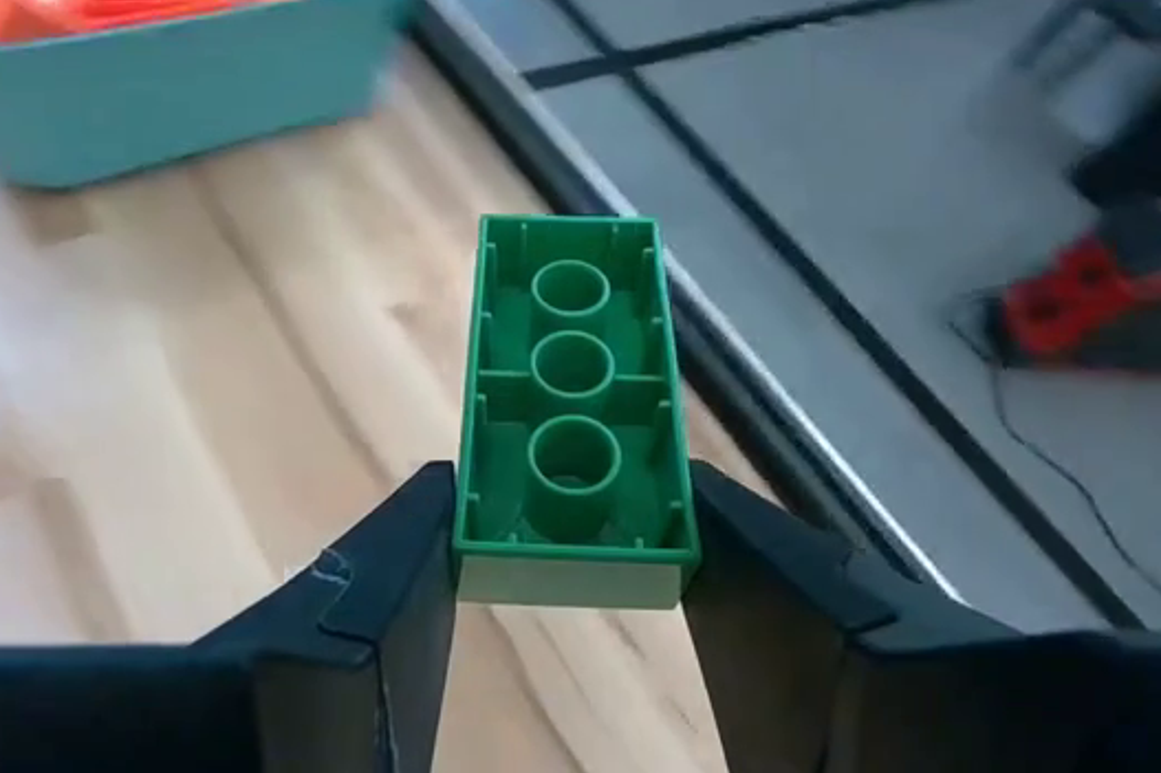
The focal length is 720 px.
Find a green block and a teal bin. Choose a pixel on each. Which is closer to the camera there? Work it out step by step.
Green block: at (573, 516), depth ≈ 9.7 cm
Teal bin: at (80, 109), depth ≈ 25.8 cm
Compare the depths: 9.7 < 25.8
Closer: green block
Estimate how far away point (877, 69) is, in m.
2.126
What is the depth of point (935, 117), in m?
2.056
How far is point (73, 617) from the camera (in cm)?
21.9
